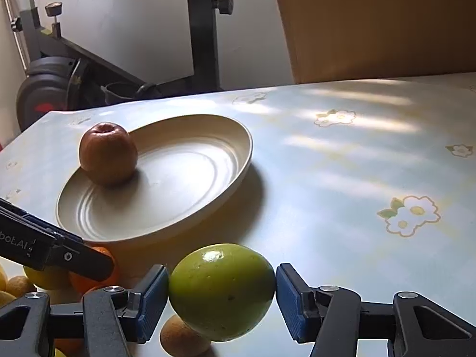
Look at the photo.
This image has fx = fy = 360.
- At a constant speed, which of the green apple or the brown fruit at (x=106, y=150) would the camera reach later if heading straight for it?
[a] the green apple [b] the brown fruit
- b
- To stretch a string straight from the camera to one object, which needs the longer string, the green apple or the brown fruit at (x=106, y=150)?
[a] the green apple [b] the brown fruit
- b
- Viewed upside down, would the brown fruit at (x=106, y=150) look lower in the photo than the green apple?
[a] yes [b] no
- a
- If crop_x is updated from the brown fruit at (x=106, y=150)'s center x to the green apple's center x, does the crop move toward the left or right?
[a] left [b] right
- b
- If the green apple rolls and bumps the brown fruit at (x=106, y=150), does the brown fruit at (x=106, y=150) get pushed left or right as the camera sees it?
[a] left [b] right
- a
